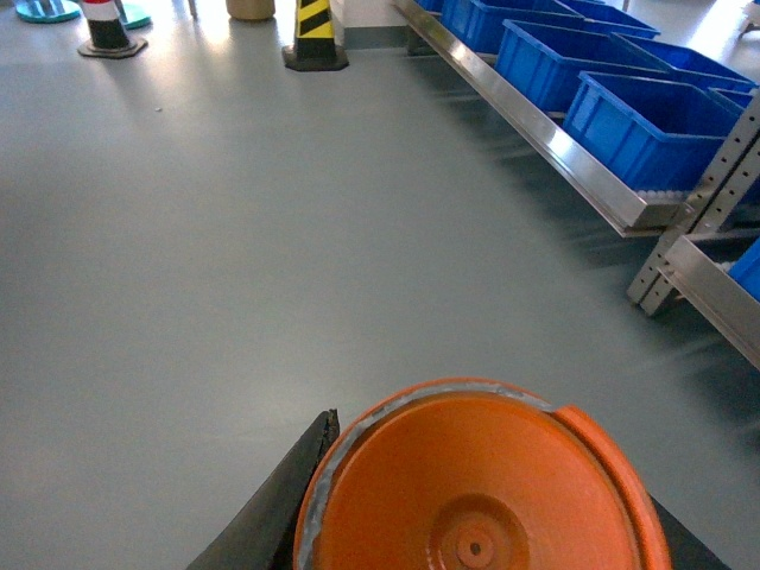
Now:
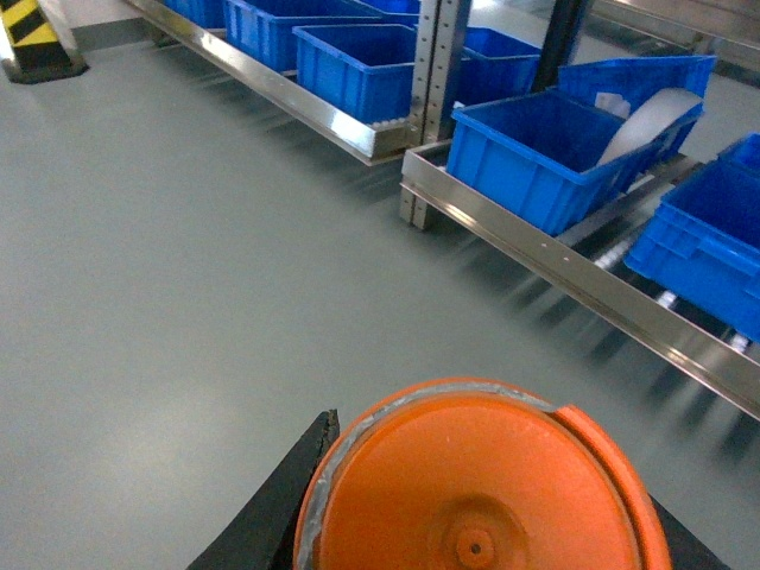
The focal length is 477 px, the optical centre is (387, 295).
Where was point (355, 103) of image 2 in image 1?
[629, 166]
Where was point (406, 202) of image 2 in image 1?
[642, 281]
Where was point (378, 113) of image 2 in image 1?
[650, 181]
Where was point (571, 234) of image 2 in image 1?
out of view
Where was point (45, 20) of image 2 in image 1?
[329, 19]
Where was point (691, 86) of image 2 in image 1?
out of view
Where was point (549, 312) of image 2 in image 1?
out of view
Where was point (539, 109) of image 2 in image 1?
out of view
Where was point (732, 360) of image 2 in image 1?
out of view
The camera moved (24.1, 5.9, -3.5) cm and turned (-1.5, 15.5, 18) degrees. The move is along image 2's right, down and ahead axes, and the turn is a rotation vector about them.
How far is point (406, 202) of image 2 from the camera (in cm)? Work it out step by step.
Match in image 1: (642, 281)
Lens distortion: small
Without the rotation = (642, 281) rotated by (1.5, -15.5, -18) degrees = (480, 218)
Parallax in x = 480 - 406 = 74 px
Pixels from centre = 480 - 387 = 93 px
Depth = (focal length · move right - pixels from centre · move ahead) / parallax = (477 · 24.1 - 93 · (-3.5)) / 74 = (11495.7 - (-325.5)) / 74 = 11821.2 / 74 = 159.7 cm
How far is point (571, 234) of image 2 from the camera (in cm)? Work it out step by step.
Match in image 1: out of view, so can't triangulate
Estimated depth ≈ 107.4 cm
